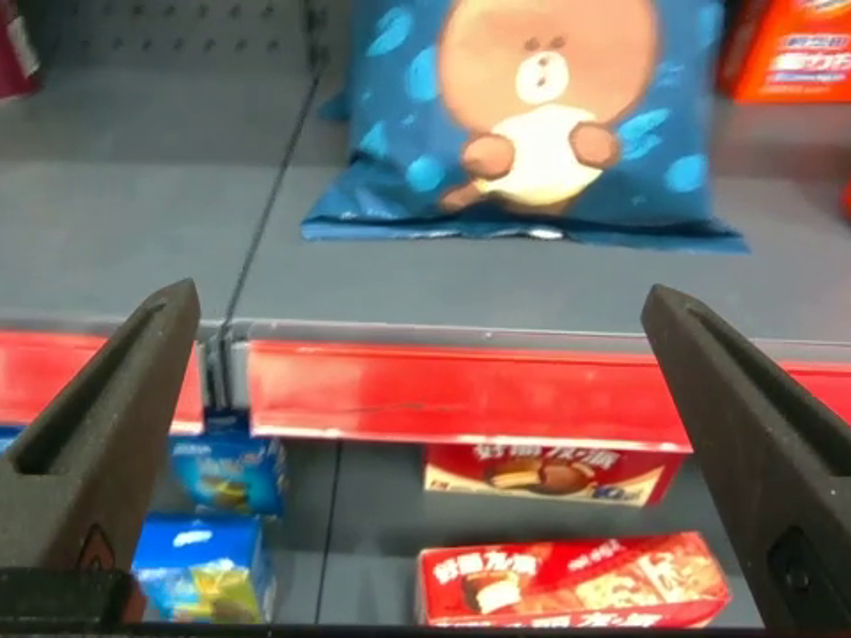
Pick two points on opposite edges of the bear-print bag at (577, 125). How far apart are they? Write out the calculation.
Real size ≈ 17.0 cm
Endpoints: (350, 125), (708, 125)
Size in pixels = 708 − 350 = 358 px
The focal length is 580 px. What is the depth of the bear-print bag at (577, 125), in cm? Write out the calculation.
Depth = focal length × real size / size in pixels = 580 × 17.0 / 358 = 27.5 cm
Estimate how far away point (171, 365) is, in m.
0.104
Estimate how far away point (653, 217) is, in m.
0.286
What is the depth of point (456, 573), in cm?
48.9
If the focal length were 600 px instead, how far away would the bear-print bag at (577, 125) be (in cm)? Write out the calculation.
Depth = focal length × real size / size in pixels = 600 × 17.0 / 358 = 28.5 cm
